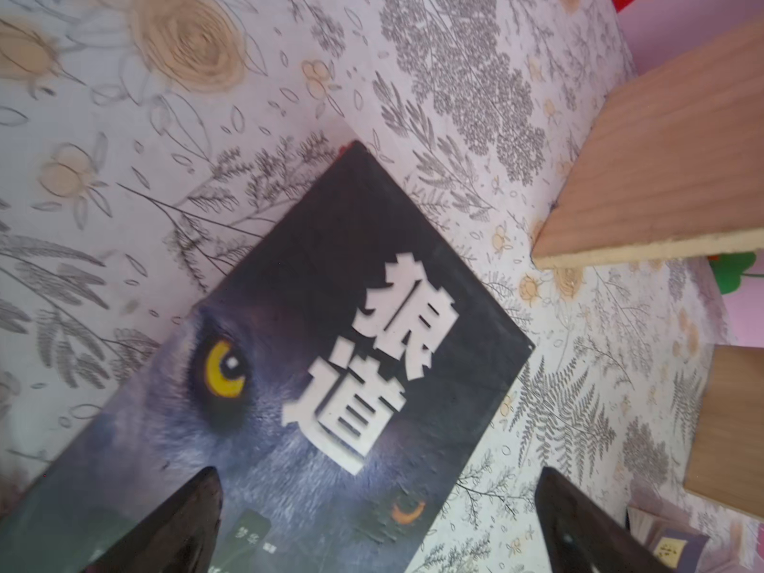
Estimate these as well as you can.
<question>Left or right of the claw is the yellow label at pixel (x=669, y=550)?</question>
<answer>right</answer>
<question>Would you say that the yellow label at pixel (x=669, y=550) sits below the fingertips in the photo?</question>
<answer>yes</answer>
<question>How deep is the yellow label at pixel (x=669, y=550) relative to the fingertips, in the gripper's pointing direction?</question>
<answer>about 0.122 m</answer>
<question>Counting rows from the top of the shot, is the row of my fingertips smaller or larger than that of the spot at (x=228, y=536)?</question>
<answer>smaller</answer>
